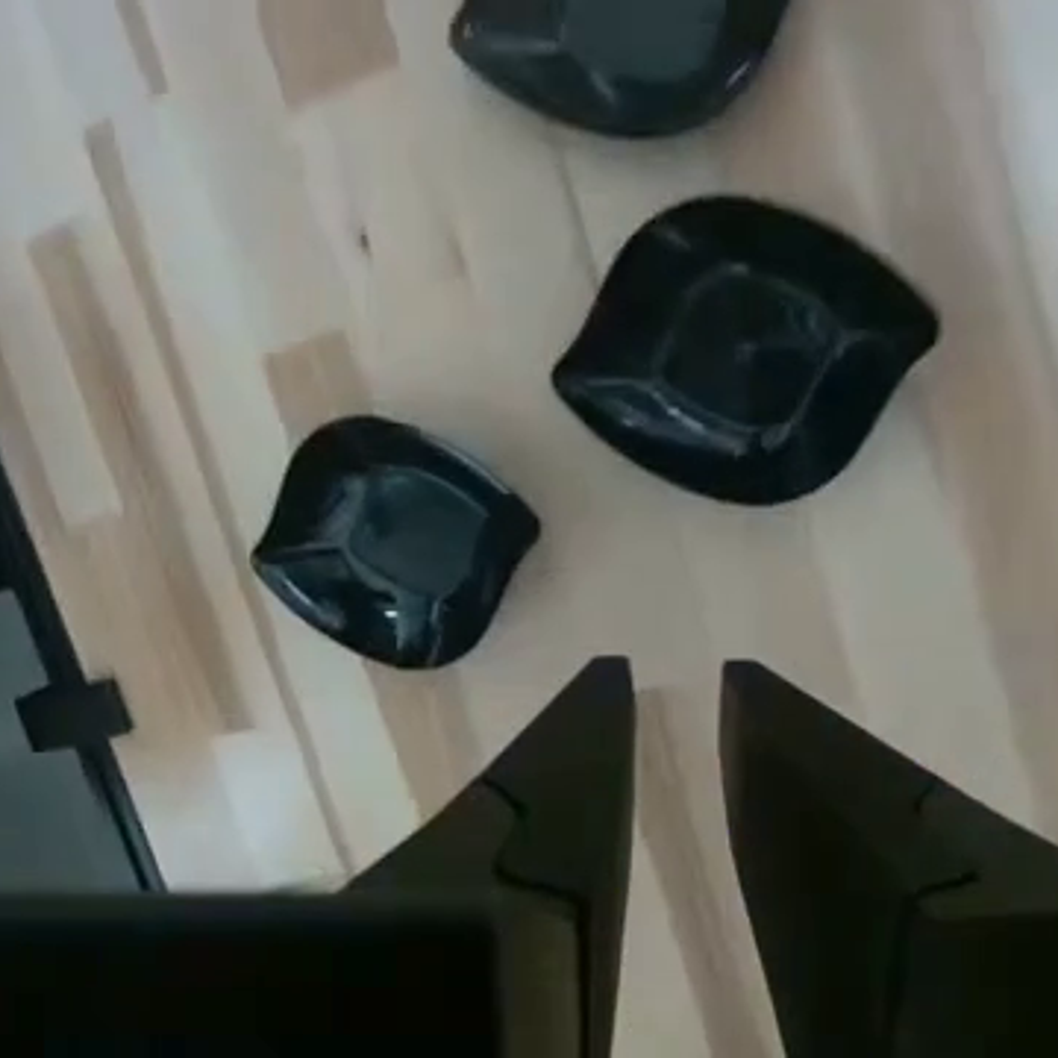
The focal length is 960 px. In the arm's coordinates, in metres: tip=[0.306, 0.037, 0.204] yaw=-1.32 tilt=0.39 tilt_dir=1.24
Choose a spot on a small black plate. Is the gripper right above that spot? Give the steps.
Small black plate: pixel (750, 342)
Spot straight below the gripper: (828, 501)
Error right in the picture ≈ -0.021 m
Error up in the picture ≈ 0.048 m
Picture right, in the arm's axes = (cos(yaw), sin(yaw)) = (cos(-1.32), sin(-1.32)) = (0.248, -0.969)
Picture up, in the arm's axes = (-sin(yaw), cos(yaw)) = (0.969, 0.248)
Move = error right · picture right + error up · picture up = -0.021 · (0.248, -0.969) + 0.048 · (0.969, 0.248) = (0.041, 0.032) m
Goal = tip + move = (0.306, 0.037) + (0.041, 0.032) = (0.347, 0.069) m
Distance to move = √(0.041² + 0.032²) = 0.052 m
Lined up (within 0.02 m)? 0.052 ≥ 0.02, so no
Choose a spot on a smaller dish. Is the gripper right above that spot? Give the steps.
Smaller dish: pixel (627, 69)
Spot straight below the gripper: (828, 501)
Error right in the picture ≈ -0.059 m
Error up in the picture ≈ 0.125 m
Picture right, in the arm's axes = (cos(yaw), sin(yaw)) = (cos(-1.32), sin(-1.32)) = (0.248, -0.969)
Picture up, in the arm's axes = (-sin(yaw), cos(yaw)) = (0.969, 0.248)
Move = error right · picture right + error up · picture up = -0.059 · (0.248, -0.969) + 0.125 · (0.969, 0.248) = (0.106, 0.088) m
Goal = tip + move = (0.306, 0.037) + (0.106, 0.088) = (0.412, 0.125) m
Distance to move = √(0.106² + 0.088²) = 0.138 m
Lined up (within 0.02 m)? 0.138 ≥ 0.02, so no
